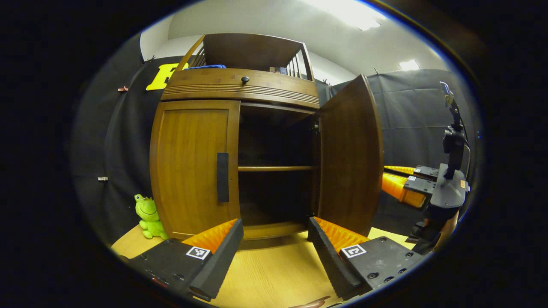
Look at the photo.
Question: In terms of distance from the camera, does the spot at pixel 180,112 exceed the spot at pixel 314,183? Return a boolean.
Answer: false

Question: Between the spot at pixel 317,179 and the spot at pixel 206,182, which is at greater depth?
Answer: the spot at pixel 317,179

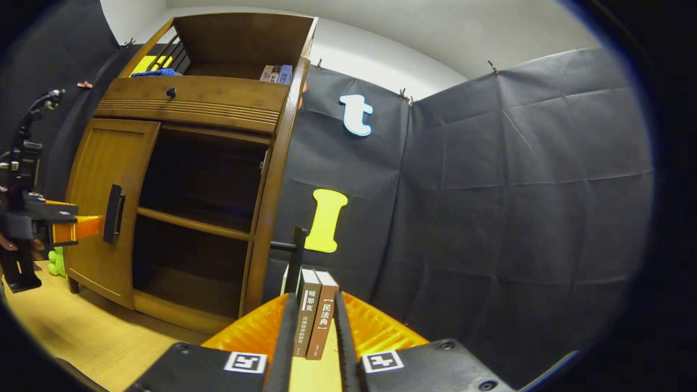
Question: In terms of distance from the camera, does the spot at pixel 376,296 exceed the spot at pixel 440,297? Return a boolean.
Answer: true

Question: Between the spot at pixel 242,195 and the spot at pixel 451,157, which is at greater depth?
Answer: the spot at pixel 451,157

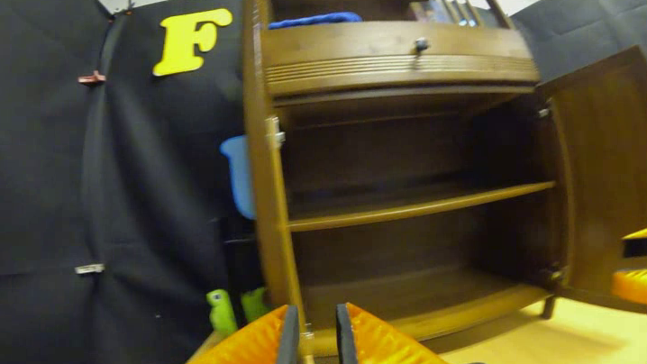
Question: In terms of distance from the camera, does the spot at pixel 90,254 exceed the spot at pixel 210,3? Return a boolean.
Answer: false

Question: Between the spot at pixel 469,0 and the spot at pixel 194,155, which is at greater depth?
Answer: the spot at pixel 194,155

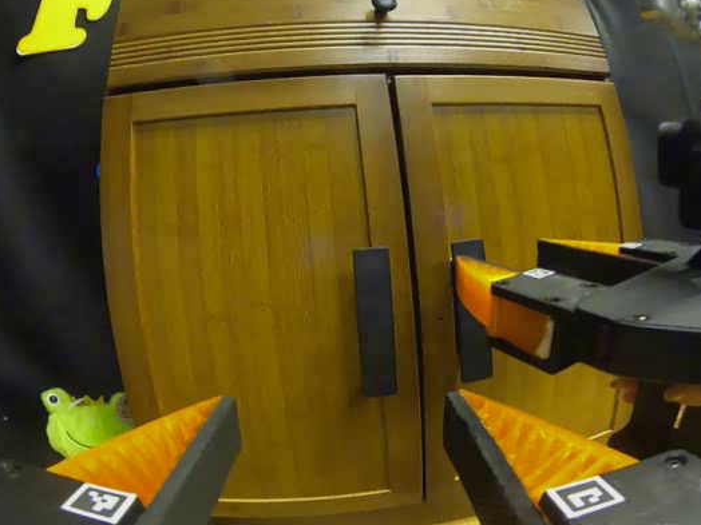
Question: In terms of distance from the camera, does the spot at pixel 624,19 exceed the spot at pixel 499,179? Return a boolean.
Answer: true

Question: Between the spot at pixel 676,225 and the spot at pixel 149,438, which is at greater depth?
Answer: the spot at pixel 676,225

